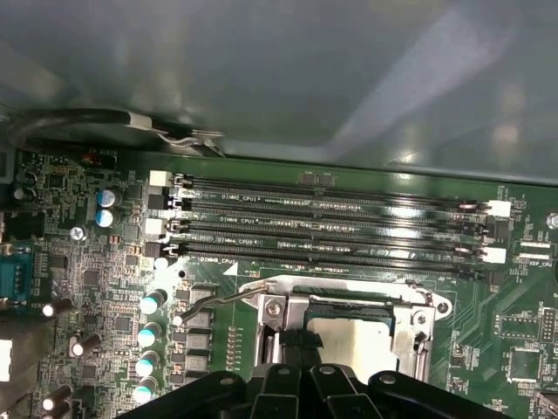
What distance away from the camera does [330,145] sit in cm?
13.2

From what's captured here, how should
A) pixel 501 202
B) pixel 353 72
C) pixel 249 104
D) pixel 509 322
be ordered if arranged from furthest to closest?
pixel 509 322
pixel 501 202
pixel 249 104
pixel 353 72

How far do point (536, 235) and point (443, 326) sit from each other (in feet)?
0.214

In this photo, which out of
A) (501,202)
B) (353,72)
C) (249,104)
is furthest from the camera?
(501,202)

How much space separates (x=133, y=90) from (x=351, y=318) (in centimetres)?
12.9

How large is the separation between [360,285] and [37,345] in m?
0.150

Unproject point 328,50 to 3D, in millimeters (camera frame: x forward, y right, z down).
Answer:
(61, 9, -29)

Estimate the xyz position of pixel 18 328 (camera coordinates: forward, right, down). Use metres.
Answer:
(0.144, -0.109, 0.048)

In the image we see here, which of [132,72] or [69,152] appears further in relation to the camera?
[69,152]

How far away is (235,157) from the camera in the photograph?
0.550ft

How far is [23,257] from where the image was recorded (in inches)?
6.34

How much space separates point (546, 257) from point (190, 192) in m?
0.178

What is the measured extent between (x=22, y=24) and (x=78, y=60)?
14 mm

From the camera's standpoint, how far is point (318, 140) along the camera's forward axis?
0.414 ft

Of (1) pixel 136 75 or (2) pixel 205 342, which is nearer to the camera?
(1) pixel 136 75

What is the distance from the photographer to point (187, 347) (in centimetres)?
16.1

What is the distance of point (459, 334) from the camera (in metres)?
0.170

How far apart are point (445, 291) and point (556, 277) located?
0.057 meters

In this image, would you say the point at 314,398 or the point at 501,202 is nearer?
the point at 314,398

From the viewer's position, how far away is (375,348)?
16.3 centimetres

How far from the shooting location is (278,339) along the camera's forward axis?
0.159 meters

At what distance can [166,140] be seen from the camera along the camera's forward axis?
138mm

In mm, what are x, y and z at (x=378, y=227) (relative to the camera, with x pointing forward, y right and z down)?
(166, 48, 6)
